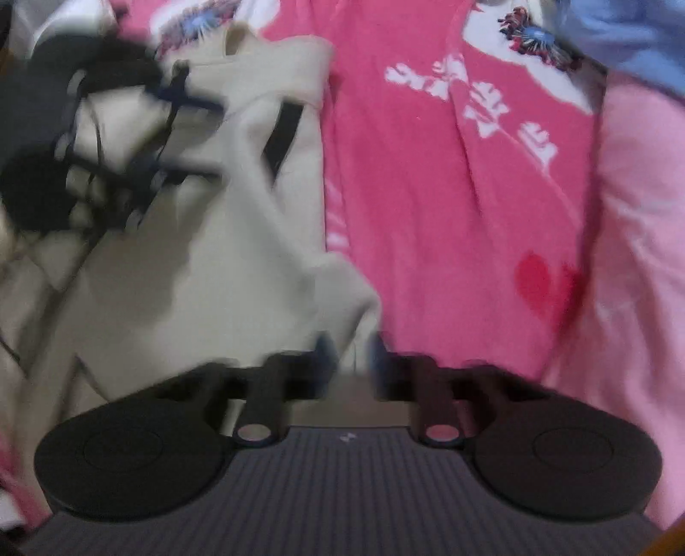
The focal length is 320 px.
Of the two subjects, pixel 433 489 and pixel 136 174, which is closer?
pixel 433 489

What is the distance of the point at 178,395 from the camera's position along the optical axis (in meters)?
0.069

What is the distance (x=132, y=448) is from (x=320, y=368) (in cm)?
6.0

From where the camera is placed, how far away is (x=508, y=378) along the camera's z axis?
0.074 metres

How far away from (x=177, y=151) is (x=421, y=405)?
0.661 ft

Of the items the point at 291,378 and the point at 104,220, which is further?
the point at 104,220

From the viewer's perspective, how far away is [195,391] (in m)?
0.072

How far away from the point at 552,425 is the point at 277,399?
0.205 ft

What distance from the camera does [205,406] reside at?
6.1cm

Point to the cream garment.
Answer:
(206, 240)

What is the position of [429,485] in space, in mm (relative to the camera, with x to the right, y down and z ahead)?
(14, 37, 41)

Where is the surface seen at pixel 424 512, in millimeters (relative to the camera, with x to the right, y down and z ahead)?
(12, 38, 36)

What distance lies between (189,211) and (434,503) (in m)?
0.177

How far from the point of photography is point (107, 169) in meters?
0.112

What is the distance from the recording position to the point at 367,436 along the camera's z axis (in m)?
0.056

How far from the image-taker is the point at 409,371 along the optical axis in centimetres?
8.8

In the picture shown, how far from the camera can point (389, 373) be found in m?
0.090

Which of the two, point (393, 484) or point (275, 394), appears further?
point (275, 394)
